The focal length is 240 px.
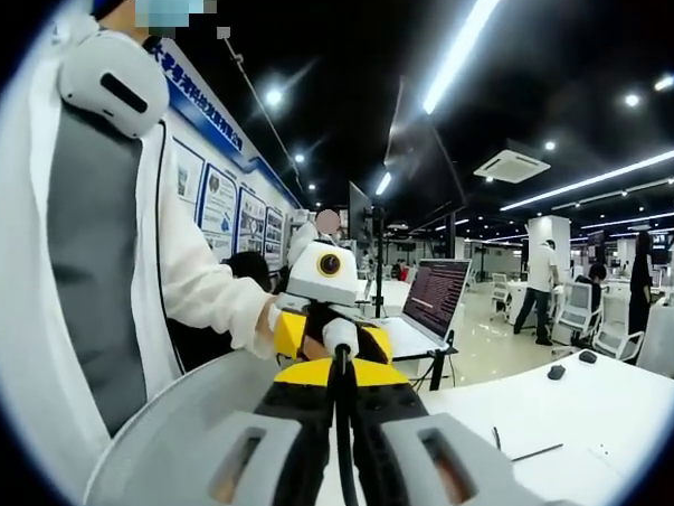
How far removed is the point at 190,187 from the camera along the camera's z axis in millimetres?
1717

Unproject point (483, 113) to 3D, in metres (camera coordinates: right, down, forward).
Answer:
(1.624, -1.574, 1.923)

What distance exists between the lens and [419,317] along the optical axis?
2.393 ft

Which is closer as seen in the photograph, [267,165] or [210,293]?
[210,293]

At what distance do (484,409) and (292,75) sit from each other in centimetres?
263.7

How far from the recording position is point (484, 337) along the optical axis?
293.0 cm

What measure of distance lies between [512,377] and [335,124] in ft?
9.821

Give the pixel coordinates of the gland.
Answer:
(340,335)

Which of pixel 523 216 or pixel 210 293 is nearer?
pixel 210 293

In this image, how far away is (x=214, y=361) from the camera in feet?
0.920

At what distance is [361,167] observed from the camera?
151.00 inches

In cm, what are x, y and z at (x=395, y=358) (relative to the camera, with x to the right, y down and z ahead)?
(14.2, 26.1, 52.9)

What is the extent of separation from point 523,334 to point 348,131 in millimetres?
4073

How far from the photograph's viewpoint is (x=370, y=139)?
294.5cm

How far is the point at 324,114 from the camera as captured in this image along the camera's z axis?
2450 millimetres

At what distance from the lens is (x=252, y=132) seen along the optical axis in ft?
8.846

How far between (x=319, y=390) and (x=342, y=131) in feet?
10.437

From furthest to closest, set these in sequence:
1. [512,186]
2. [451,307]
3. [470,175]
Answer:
[512,186] > [470,175] > [451,307]
